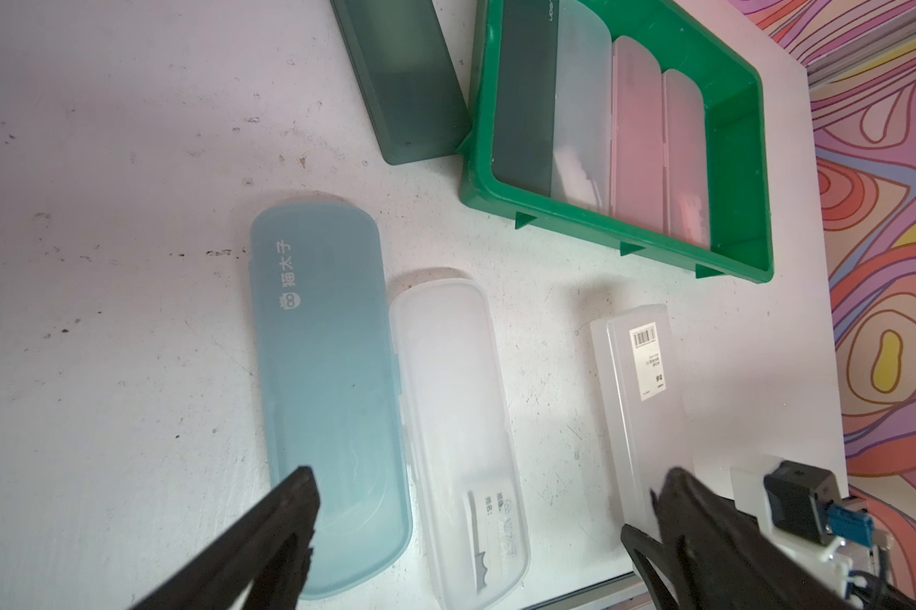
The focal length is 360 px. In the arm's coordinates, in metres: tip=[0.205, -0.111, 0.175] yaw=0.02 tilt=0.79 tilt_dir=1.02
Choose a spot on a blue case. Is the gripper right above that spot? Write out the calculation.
Blue case: pixel (328, 392)
Going straight down, the gripper lands at: (373, 409)
Error right in the image ≈ -0.027 m
Error up in the image ≈ 0.012 m
Image right, in the arm's axes = (cos(yaw), sin(yaw)) = (cos(0.02), sin(0.02)) = (1.000, 0.020)
Image up, in the arm's axes = (-sin(yaw), cos(yaw)) = (-0.020, 1.000)
Move = error right · image right + error up · image up = -0.027 · (1.000, 0.020) + 0.012 · (-0.020, 1.000) = (-0.027, 0.011) m
Target = tip + move = (0.205, -0.111) + (-0.027, 0.011) = (0.178, -0.100) m
Distance to move = √((-0.027)² + 0.011²) = 0.029 m
Lined up (within 0.02 m)? 0.029 ≥ 0.02, so no
